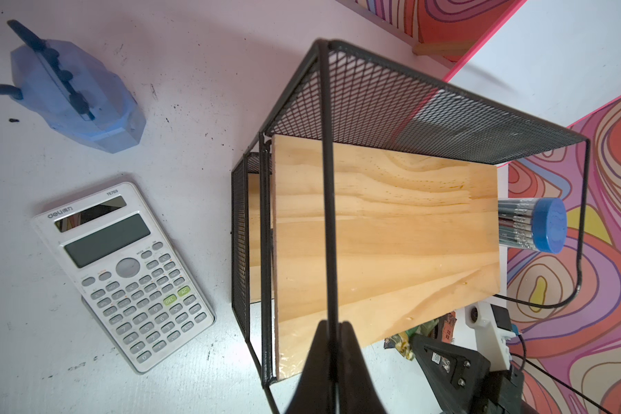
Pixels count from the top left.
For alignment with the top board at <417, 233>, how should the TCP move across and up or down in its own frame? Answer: Right by 7.9 centimeters, down by 2.9 centimeters
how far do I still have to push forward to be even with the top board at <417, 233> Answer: About 11.4 centimeters
